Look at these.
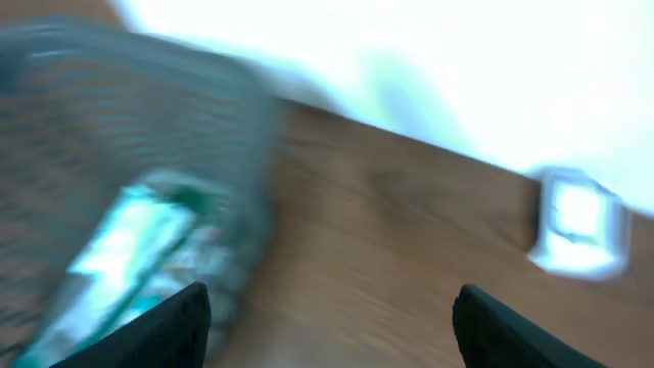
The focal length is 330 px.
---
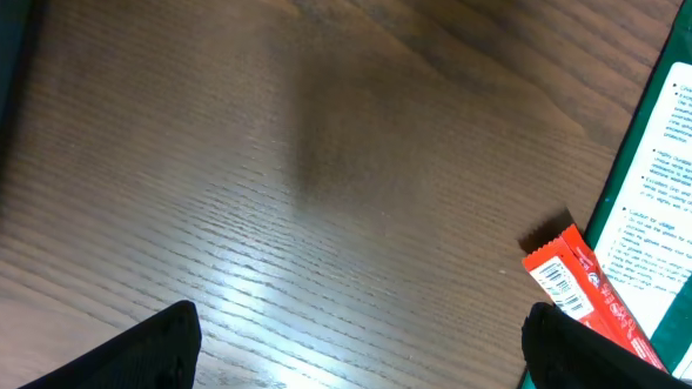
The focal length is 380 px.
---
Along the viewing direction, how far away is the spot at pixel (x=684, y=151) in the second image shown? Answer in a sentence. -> The distance from the camera to the spot at pixel (x=684, y=151) in the second image shown comes out to 18.5 cm.
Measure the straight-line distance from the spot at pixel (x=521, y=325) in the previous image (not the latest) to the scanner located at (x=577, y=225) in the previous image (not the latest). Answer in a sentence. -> The distance from the spot at pixel (x=521, y=325) in the previous image (not the latest) to the scanner located at (x=577, y=225) in the previous image (not the latest) is 48.8 cm.
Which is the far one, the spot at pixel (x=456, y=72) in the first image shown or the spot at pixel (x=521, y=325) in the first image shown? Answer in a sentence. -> Comparing the spot at pixel (x=521, y=325) in the first image shown and the spot at pixel (x=456, y=72) in the first image shown, the more distant object is the spot at pixel (x=456, y=72) in the first image shown.
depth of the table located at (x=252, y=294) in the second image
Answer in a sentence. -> The camera is separated from the table located at (x=252, y=294) in the second image by 20.2 cm.
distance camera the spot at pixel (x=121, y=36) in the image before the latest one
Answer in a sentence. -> Seen from the camera, the spot at pixel (x=121, y=36) in the image before the latest one lies at a depth of 31.3 cm.
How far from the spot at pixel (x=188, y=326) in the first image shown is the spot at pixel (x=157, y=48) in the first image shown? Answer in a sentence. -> The spot at pixel (x=157, y=48) in the first image shown and the spot at pixel (x=188, y=326) in the first image shown are 30.3 cm apart.
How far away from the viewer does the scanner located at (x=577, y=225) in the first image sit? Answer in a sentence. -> The scanner located at (x=577, y=225) in the first image is at a depth of 45.1 cm.
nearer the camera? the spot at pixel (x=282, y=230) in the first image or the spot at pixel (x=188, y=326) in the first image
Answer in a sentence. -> Of the spot at pixel (x=282, y=230) in the first image and the spot at pixel (x=188, y=326) in the first image, the camera is closer to the spot at pixel (x=188, y=326) in the first image.
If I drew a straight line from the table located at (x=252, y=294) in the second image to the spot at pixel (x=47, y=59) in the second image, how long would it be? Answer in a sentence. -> As the crow flies, the table located at (x=252, y=294) in the second image to the spot at pixel (x=47, y=59) in the second image is 15.1 cm.
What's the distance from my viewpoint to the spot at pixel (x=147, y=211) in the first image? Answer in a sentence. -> The spot at pixel (x=147, y=211) in the first image appears at a camera distance of 48.4 cm.
